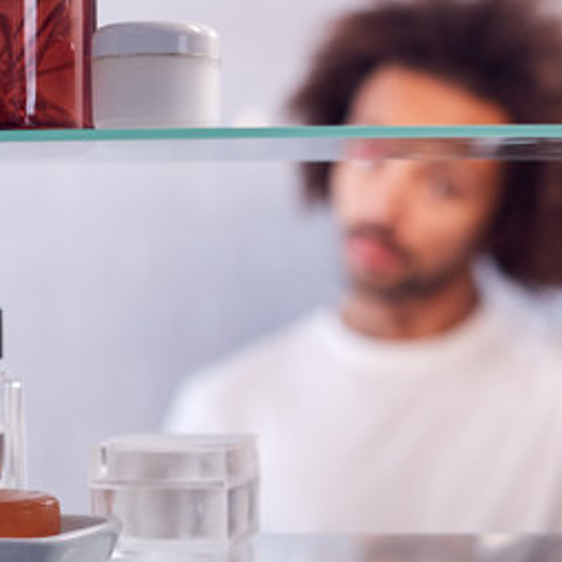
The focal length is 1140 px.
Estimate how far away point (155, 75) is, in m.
0.472
